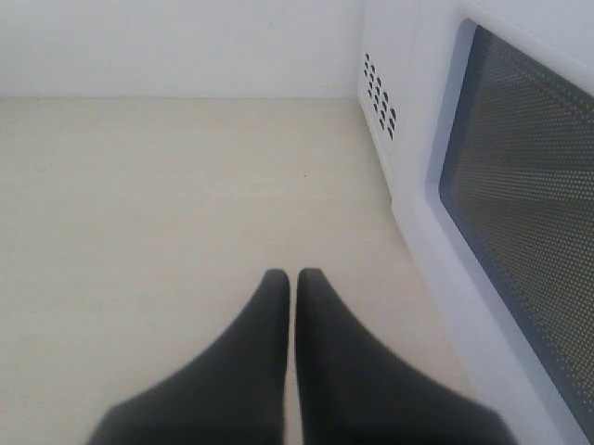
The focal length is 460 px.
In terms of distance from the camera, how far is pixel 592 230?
19.1 cm

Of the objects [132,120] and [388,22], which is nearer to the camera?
[388,22]

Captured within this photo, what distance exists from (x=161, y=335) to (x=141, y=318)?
2.3 centimetres

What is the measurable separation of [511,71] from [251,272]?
0.790 feet

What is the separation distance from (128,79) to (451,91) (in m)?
0.507

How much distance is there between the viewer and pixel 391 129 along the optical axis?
448 millimetres

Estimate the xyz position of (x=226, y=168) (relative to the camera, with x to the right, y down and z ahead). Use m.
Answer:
(-0.078, -0.038, 0.520)

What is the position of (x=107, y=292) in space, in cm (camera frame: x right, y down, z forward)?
(-14.8, 7.1, 36.2)

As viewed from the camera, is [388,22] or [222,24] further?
[222,24]

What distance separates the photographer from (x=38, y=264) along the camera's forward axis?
0.388 m

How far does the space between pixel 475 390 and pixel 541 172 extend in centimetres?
14.0

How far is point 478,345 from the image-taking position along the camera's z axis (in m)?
0.267

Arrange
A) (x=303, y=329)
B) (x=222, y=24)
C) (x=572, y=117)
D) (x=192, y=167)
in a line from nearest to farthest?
(x=303, y=329)
(x=572, y=117)
(x=192, y=167)
(x=222, y=24)

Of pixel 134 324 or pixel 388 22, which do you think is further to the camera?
pixel 388 22

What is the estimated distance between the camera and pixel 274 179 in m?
0.500

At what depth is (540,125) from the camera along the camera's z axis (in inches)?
8.68

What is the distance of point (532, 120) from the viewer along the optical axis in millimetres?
227

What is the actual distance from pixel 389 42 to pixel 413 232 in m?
0.212

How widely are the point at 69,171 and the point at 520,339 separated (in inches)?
18.52

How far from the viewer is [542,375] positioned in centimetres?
21.9

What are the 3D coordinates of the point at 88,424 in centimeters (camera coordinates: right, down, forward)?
(-12.3, 13.3, 27.5)

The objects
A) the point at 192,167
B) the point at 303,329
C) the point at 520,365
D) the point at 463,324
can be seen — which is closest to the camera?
the point at 303,329

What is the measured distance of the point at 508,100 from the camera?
246 millimetres
